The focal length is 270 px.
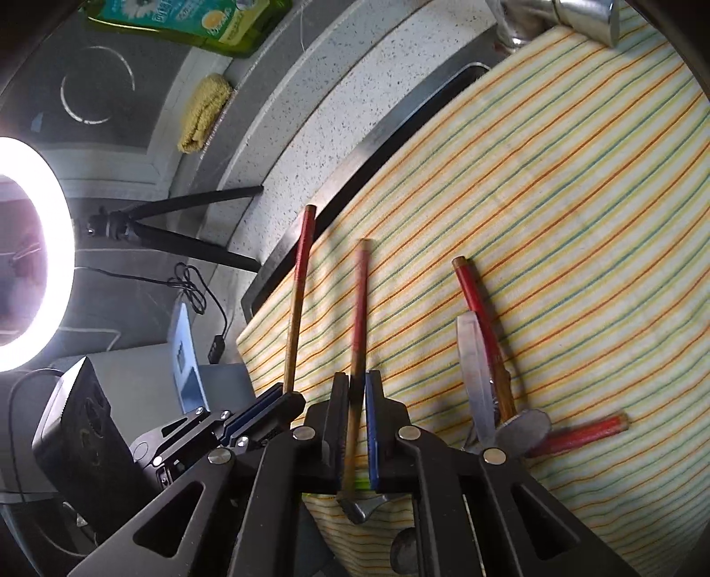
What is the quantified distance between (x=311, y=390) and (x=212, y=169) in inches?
10.29

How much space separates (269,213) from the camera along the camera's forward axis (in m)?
0.285

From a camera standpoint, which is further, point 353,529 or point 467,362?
point 353,529

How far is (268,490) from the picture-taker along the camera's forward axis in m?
0.053

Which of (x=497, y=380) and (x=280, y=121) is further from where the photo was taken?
(x=280, y=121)

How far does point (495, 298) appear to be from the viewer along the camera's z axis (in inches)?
4.20

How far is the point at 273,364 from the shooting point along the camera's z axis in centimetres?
21.9

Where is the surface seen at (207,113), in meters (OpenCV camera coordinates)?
(-0.148, -0.194, 0.190)

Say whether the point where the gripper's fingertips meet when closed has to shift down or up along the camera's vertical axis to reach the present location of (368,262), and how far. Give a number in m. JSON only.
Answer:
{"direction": "up", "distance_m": 0.062}

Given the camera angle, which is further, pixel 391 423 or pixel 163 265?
pixel 163 265

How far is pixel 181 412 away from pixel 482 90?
0.658m

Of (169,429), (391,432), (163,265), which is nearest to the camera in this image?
(391,432)

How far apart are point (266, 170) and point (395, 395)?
28.0 centimetres

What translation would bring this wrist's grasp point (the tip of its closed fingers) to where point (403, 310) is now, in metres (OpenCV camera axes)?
(0.022, -0.036, 0.009)

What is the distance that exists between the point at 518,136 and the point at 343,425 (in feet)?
0.460

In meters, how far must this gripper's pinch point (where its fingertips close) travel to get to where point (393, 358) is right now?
0.025

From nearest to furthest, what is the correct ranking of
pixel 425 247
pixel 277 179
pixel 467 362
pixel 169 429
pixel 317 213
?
pixel 467 362 → pixel 425 247 → pixel 169 429 → pixel 317 213 → pixel 277 179

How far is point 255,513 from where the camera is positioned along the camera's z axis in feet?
0.147

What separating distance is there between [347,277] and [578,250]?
0.406 ft

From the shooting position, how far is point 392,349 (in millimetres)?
143

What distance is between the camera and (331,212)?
0.714 feet

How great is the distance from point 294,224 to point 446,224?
6.75 inches

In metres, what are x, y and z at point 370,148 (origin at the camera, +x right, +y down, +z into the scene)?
(0.010, -0.124, 0.186)

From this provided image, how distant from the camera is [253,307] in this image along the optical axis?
12.25 inches

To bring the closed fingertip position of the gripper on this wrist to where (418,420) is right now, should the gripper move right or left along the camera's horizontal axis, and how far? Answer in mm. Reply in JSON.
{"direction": "right", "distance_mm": 31}

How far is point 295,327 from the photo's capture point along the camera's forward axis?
0.165 meters

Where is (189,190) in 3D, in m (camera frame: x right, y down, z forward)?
(-0.200, -0.141, 0.261)
